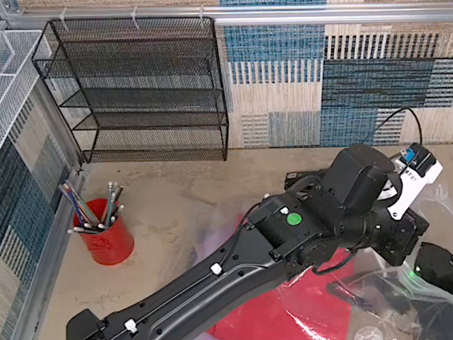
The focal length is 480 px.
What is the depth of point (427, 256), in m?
0.80
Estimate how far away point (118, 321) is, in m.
0.45
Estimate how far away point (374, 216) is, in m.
0.59
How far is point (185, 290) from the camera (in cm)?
46.2
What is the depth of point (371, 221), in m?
0.58
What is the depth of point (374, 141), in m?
1.26
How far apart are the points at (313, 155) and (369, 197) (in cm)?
70.0
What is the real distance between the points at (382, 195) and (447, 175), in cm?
71.5
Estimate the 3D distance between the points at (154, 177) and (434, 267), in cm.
71.6
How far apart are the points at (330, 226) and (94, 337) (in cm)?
25.9
